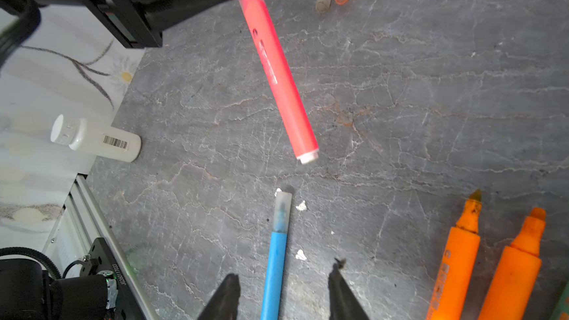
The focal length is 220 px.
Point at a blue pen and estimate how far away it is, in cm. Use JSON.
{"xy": [273, 294], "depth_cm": 19.4}
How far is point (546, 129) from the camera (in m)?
0.141
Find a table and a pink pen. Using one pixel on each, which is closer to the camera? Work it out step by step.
Table: pixel (435, 89), depth ~ 17.9 cm
Pink pen: pixel (278, 71), depth ~ 13.8 cm
Comparison: 13.8 < 17.9
Closer: pink pen
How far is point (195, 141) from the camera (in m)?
0.322
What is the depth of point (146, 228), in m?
0.332
